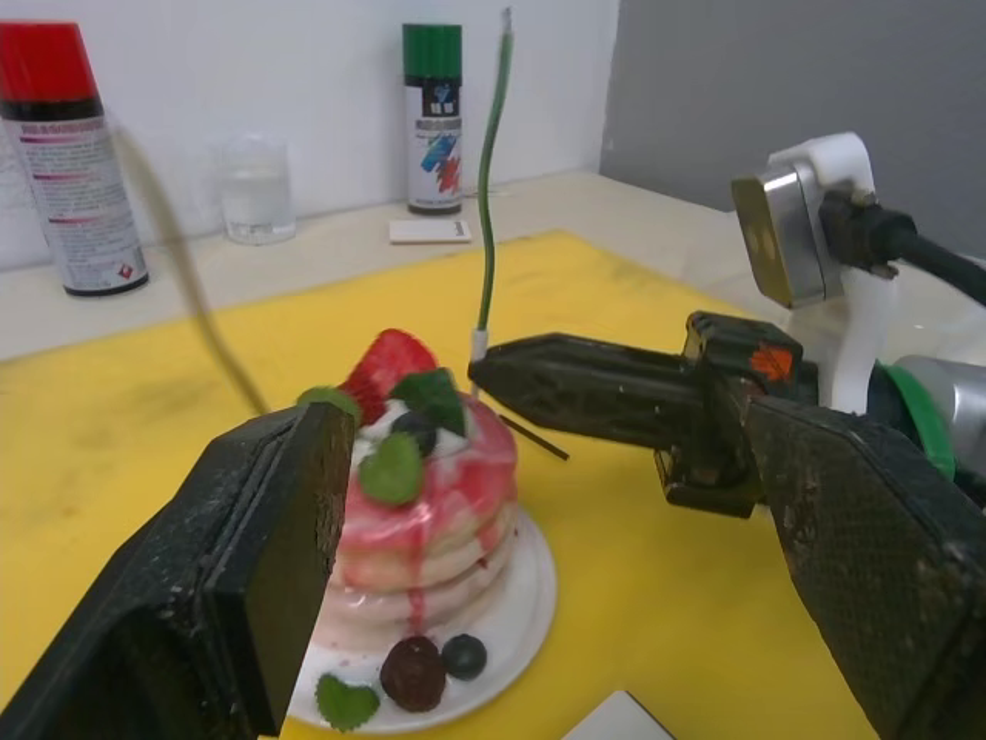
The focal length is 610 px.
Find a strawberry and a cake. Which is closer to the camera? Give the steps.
Strawberry: at (395, 355), depth ≈ 19.3 cm
Cake: at (419, 566), depth ≈ 17.2 cm
Compare the depths: 17.2 < 19.3
Closer to the camera: cake
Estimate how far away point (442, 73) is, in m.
0.595
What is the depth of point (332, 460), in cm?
8.7
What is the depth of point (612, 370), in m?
0.189
